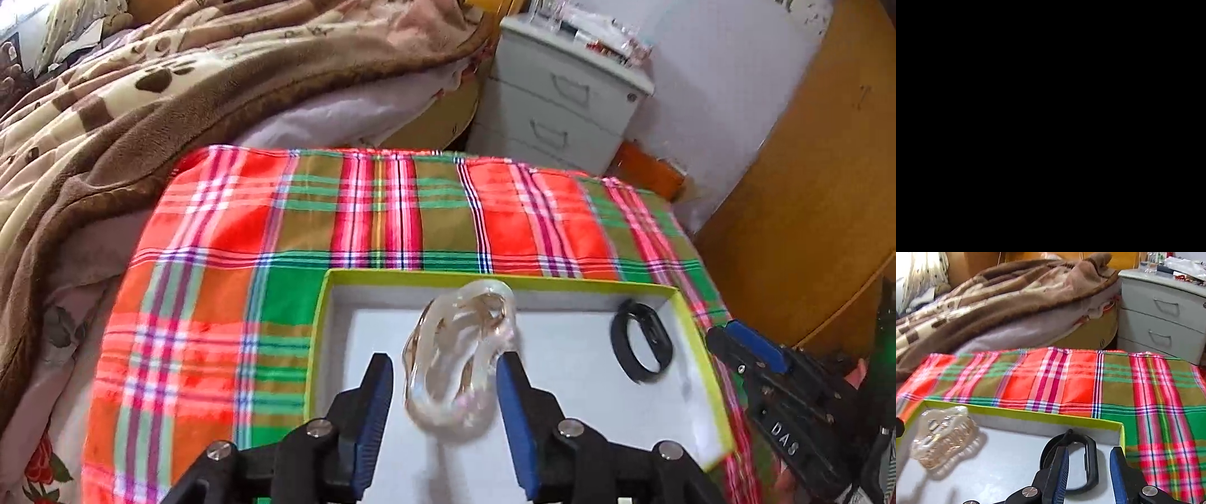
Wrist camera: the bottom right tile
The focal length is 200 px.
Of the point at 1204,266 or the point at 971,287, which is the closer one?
the point at 1204,266

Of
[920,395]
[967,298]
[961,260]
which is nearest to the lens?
[920,395]

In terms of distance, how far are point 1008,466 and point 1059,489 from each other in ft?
0.41

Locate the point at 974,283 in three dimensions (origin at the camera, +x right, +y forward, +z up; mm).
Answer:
(-535, 1178, 634)

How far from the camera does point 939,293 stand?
192.5 centimetres

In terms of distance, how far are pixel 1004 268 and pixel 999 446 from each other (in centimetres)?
135.1

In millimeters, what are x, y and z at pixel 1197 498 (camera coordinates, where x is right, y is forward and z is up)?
(132, 123, -110)

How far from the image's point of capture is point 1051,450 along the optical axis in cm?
18.1

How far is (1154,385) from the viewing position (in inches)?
9.91

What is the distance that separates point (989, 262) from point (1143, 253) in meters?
1.57

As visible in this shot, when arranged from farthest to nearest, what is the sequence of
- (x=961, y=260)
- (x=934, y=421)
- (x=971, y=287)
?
(x=961, y=260) > (x=971, y=287) > (x=934, y=421)

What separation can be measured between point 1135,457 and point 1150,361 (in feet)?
0.59

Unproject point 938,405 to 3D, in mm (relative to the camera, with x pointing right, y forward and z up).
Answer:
(-160, 248, -33)

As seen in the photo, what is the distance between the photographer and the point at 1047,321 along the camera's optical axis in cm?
61.3

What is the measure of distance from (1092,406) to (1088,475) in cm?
9.9

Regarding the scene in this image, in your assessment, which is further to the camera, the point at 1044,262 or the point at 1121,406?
the point at 1044,262

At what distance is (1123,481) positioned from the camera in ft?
0.25

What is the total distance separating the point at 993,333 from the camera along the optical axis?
54.5cm

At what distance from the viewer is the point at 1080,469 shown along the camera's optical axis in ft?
0.57

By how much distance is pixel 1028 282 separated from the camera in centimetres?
99.3

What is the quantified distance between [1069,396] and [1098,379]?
50 mm

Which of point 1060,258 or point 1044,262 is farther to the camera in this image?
point 1060,258

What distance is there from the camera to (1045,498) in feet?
0.23
